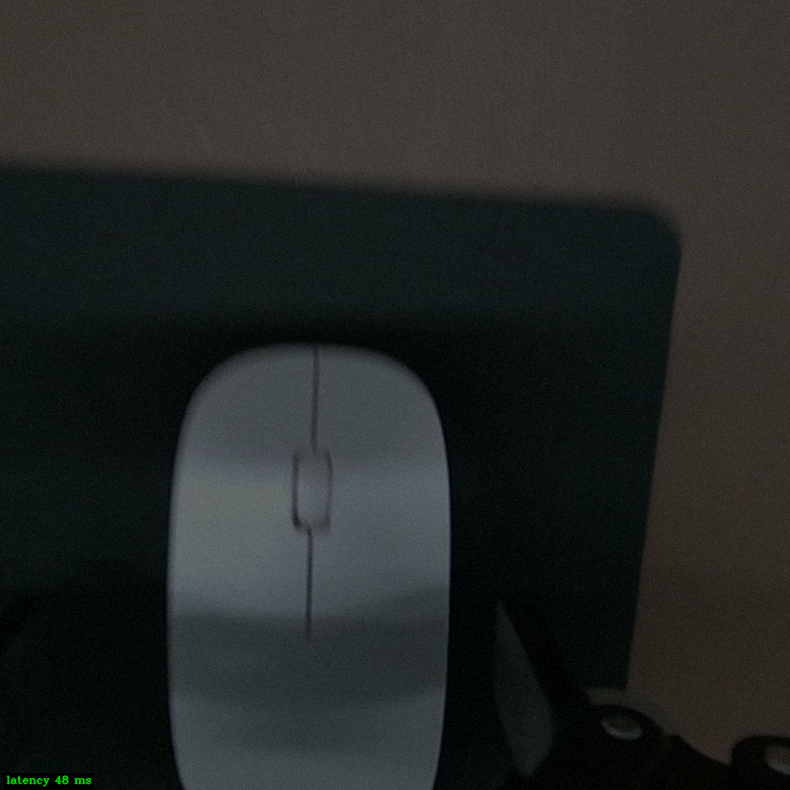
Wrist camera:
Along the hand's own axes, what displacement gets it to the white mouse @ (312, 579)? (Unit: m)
Right: 0.008 meters; up: 0.013 meters; back: 0.011 meters.
